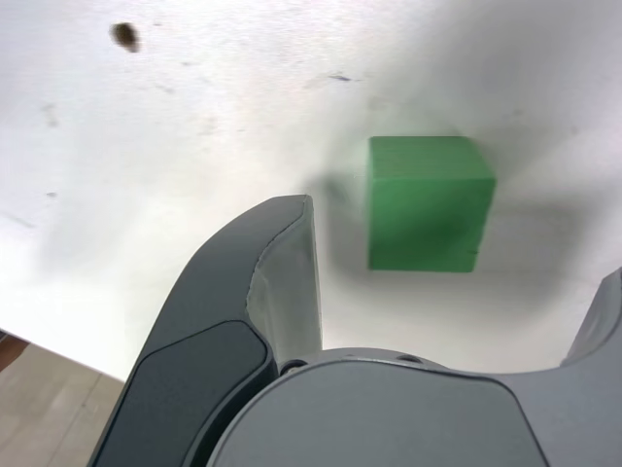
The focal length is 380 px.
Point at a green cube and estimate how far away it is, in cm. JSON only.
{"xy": [432, 184], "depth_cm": 12.3}
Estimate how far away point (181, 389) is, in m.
0.06
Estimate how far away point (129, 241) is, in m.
0.20
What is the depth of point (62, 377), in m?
1.79
